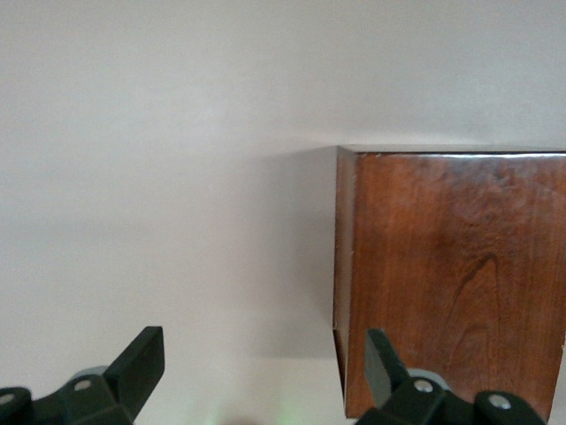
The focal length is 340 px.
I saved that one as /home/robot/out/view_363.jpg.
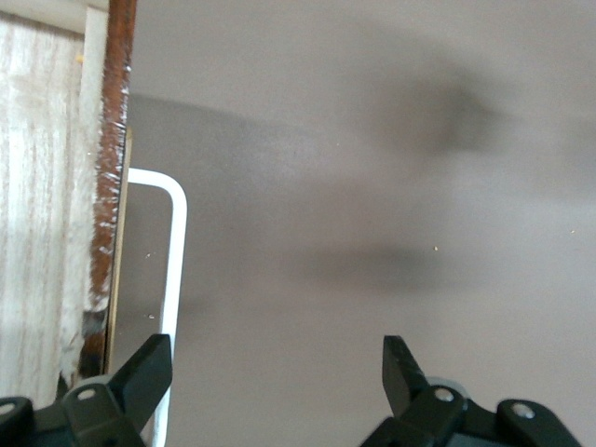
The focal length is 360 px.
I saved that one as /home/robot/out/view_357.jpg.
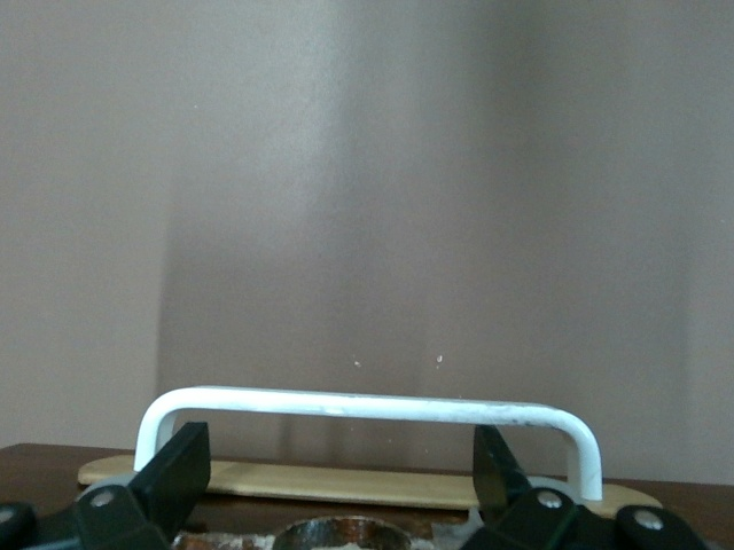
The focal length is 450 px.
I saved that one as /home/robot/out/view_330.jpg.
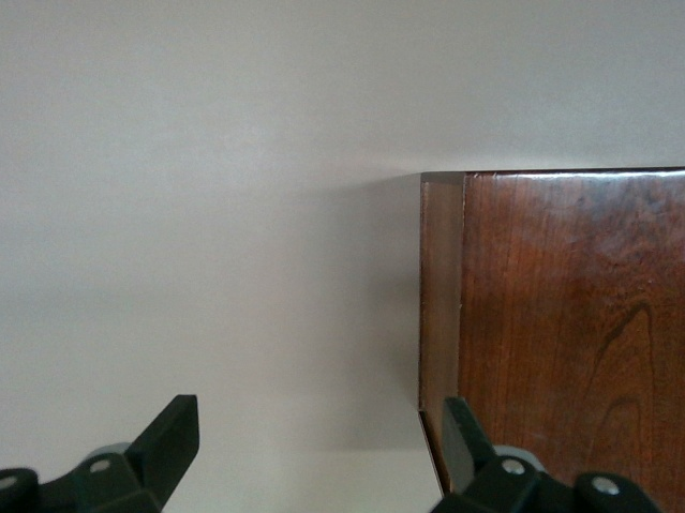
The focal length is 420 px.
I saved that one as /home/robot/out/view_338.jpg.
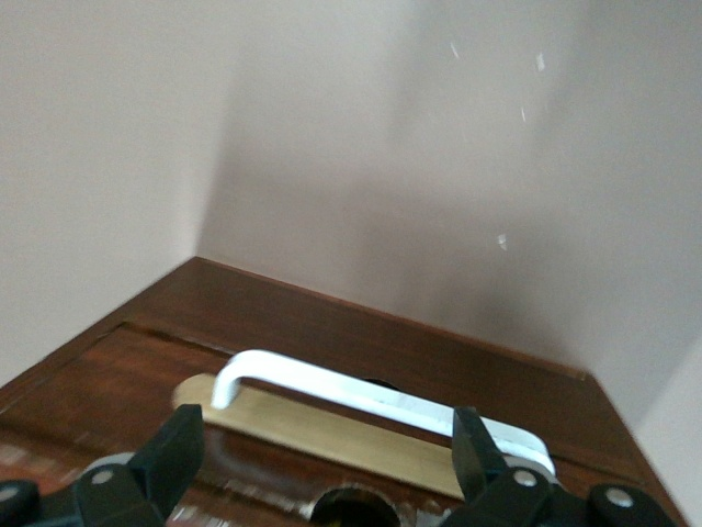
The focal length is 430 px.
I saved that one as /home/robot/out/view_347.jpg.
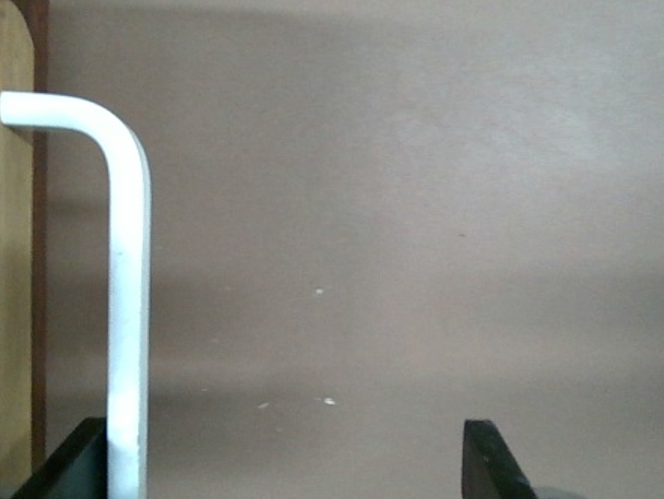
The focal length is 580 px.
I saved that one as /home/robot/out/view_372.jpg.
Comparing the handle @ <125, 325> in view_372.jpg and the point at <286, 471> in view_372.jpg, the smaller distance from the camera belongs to the handle @ <125, 325> in view_372.jpg.
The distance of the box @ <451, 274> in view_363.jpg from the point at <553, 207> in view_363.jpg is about 5 inches.
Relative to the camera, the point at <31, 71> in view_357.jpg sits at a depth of 7 inches.
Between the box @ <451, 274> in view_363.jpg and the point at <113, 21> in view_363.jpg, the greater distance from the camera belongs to the point at <113, 21> in view_363.jpg.
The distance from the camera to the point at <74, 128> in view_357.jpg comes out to 8 inches.
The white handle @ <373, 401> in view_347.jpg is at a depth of 8 inches.
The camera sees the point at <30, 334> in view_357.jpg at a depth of 8 inches.
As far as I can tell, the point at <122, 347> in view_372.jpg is 5 inches from the camera.
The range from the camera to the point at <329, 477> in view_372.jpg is 11 inches.
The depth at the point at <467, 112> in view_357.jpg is 17 inches.
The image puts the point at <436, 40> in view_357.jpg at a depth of 16 inches.
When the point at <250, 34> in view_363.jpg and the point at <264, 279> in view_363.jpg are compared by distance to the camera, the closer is the point at <250, 34> in view_363.jpg.
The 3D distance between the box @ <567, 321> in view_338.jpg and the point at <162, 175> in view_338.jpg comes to 20 inches.
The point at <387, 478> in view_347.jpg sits 8 inches from the camera.
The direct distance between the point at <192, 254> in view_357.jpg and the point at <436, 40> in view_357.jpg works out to 14 inches.
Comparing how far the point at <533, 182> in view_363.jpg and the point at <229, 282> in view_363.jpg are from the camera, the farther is the point at <229, 282> in view_363.jpg.
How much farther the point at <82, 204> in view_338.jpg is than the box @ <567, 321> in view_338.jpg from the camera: 8 inches.
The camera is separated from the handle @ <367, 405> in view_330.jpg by 6 inches.
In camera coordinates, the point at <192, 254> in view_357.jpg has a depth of 13 inches.
